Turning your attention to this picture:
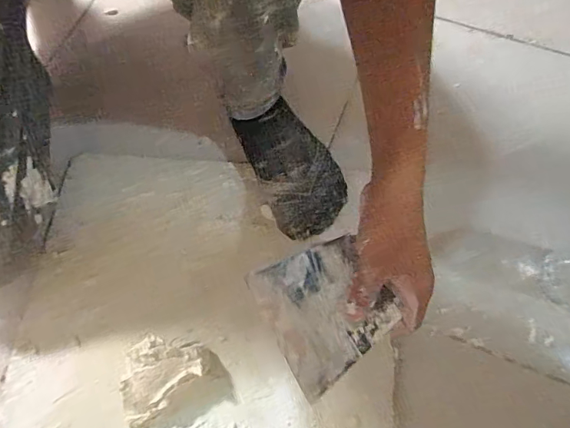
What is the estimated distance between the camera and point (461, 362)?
1.483 ft

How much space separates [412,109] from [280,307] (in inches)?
7.63

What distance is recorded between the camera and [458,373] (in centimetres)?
44.9

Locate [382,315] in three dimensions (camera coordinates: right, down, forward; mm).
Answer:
(78, 80, 352)

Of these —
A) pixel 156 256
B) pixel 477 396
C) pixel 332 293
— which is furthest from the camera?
pixel 156 256

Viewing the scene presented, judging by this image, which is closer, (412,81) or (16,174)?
(412,81)

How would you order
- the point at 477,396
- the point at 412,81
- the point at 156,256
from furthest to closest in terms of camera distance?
the point at 156,256 → the point at 477,396 → the point at 412,81

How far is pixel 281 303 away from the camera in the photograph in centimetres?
37.1

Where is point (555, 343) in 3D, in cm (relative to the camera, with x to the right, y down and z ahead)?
(27.5, 13.0, 44.3)

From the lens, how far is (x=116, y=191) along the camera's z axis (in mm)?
524

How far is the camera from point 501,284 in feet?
1.546

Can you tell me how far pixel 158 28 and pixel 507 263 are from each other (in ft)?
1.683

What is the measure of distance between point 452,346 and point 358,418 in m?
0.122

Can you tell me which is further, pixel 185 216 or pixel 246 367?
pixel 185 216

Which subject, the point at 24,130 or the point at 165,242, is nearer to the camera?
the point at 24,130

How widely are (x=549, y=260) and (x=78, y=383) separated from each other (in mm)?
509

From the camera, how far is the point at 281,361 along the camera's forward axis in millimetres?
449

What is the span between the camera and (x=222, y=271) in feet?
1.586

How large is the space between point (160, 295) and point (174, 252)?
0.160 ft

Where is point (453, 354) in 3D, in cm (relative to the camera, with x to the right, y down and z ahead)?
(17.5, 14.3, 45.5)

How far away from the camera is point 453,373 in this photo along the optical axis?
1.477ft

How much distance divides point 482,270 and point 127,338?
39.0 cm

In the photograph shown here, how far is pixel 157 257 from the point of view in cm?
49.8
